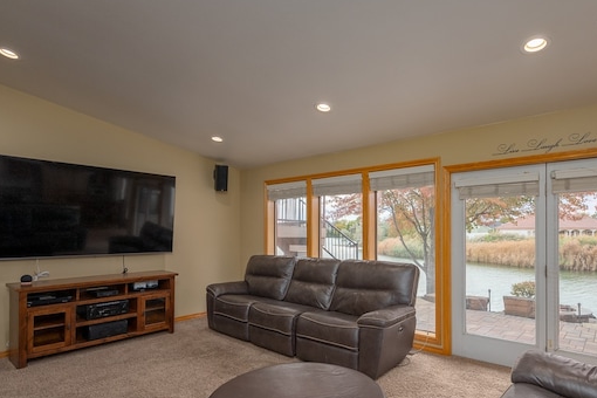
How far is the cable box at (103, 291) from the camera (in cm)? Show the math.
Opposite edges: (82, 294), (119, 290)
Real size ≈ 41.6 cm
Size in the image = √((119 − 82)² + (294 − 290)²) = 37 px
Focal length ≈ 330 px
Depth = focal length × real size / size in the image = 330 × 41.6 / 37 = 371.0 cm
